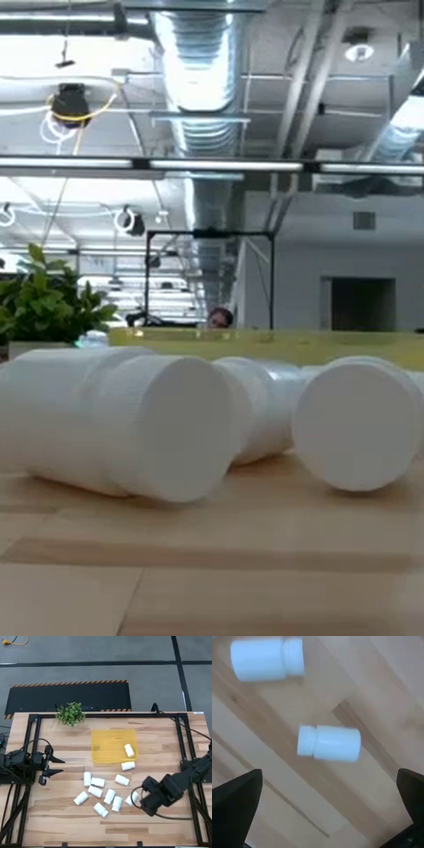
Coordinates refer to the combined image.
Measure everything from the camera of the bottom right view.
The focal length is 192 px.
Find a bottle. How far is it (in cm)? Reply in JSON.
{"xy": [329, 743], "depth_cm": 21.1}
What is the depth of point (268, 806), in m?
0.275
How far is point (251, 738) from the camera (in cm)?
24.6
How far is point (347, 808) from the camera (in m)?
0.279
